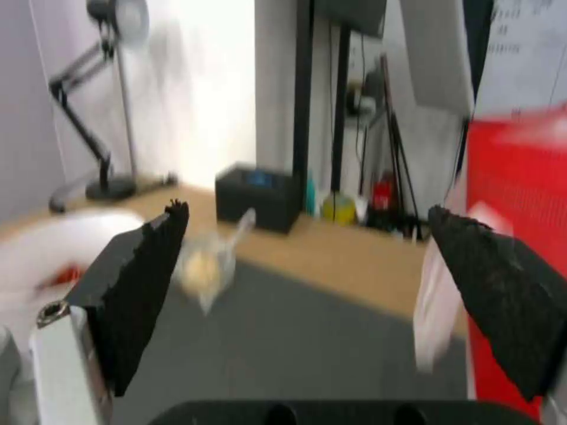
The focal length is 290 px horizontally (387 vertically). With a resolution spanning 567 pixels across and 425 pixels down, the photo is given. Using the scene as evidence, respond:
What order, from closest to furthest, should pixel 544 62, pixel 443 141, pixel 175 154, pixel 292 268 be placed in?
pixel 292 268 < pixel 175 154 < pixel 544 62 < pixel 443 141

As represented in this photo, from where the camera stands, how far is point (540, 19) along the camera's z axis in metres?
2.19

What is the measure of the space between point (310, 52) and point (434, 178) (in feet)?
8.00

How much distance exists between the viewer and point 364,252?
0.67 m

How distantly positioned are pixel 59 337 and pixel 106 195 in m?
0.96

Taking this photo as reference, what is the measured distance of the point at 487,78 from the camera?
2.39m

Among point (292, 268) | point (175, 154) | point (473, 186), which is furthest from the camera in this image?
point (175, 154)

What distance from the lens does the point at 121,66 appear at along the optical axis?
1.03 metres

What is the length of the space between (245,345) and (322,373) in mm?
123

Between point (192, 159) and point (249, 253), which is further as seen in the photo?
point (192, 159)

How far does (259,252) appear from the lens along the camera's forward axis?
2.204 feet

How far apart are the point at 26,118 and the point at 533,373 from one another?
5.024ft

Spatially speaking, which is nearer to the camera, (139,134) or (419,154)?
(139,134)

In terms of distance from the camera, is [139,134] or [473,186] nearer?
[473,186]

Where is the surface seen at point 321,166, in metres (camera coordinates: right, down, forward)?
(0.190, -0.187, 1.540)

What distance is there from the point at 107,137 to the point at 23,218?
40.2 cm

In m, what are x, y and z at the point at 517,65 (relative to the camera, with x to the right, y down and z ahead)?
(1.865, -0.892, 2.301)

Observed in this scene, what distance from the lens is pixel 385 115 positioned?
2.75 m

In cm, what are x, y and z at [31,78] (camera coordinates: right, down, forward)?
(-100.2, -39.5, 111.2)

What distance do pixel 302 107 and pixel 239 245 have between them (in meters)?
0.39

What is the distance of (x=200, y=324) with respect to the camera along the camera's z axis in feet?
1.59

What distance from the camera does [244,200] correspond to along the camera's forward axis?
0.73 m

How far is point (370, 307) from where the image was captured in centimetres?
52.1
